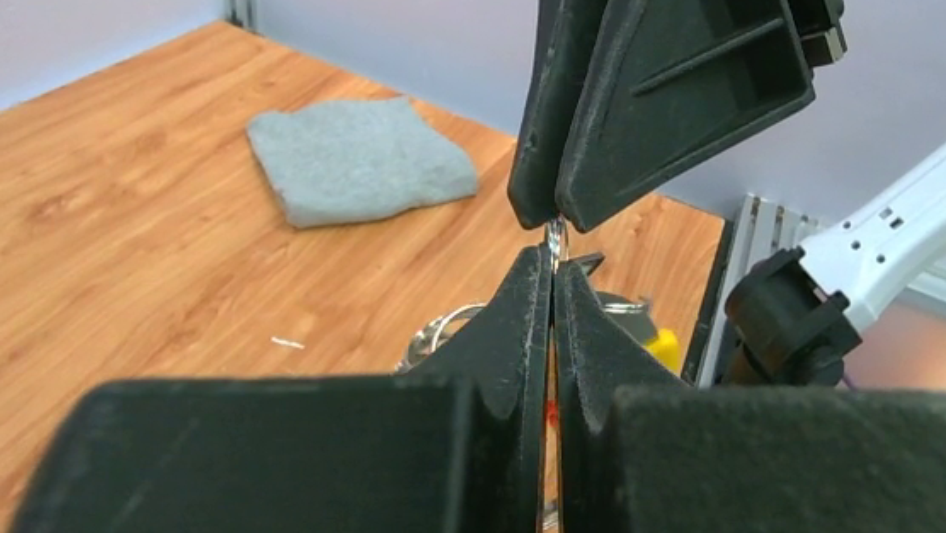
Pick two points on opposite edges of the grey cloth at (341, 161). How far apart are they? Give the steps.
Actual size ~ 19.2 cm
Edges: (266, 176), (451, 141)
Size in pixels = sqrt((451 - 266)**2 + (176 - 141)**2) = 188 px
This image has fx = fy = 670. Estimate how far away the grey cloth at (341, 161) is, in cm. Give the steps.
Distance = focal length * actual size / size in pixels = 670 * 19.2 / 188 = 68.4 cm
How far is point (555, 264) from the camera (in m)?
0.135
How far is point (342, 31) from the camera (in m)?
0.891
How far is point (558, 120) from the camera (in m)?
0.174
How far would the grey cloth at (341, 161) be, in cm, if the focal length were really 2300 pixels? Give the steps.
Distance = focal length * actual size / size in pixels = 2300 * 19.2 / 188 = 234.9 cm
